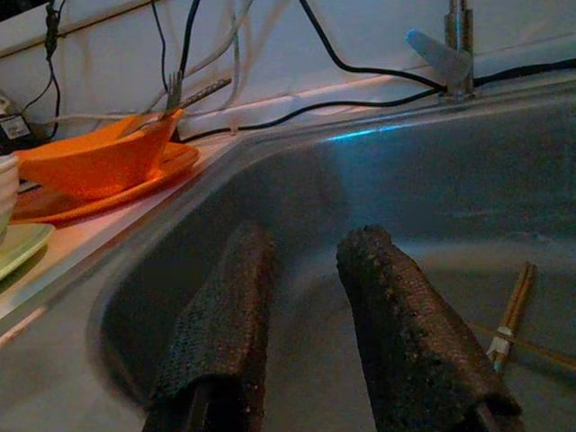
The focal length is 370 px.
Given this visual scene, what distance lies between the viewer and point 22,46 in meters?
0.563

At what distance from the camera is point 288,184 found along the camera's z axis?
1.308 feet

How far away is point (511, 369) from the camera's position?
11.26 inches

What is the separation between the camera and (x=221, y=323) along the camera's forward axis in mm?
62

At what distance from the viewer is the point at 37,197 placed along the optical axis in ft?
1.331

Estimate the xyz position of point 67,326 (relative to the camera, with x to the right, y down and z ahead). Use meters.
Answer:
(-0.108, 0.055, 0.175)

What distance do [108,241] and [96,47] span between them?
0.402 meters

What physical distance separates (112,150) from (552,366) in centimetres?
40.9

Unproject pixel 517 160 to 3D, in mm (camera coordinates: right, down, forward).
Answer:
(226, -51, 348)

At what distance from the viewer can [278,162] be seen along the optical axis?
0.397 meters

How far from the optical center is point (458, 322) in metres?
0.064

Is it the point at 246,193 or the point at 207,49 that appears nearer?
the point at 246,193

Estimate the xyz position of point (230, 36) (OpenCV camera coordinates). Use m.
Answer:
(-0.072, -0.226, 0.457)

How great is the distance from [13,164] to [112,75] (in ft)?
1.046

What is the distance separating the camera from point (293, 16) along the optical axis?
1.406 ft

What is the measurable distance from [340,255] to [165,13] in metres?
0.487

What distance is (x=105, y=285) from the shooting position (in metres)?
0.207

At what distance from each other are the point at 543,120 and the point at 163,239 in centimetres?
35.2

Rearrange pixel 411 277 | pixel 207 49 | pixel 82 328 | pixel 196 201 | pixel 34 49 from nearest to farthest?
pixel 411 277 < pixel 82 328 < pixel 196 201 < pixel 207 49 < pixel 34 49

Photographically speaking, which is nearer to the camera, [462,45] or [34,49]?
[462,45]

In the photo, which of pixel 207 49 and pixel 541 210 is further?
pixel 207 49

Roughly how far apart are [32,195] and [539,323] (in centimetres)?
54.3

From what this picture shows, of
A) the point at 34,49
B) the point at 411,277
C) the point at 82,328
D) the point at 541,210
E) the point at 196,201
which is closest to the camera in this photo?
the point at 411,277
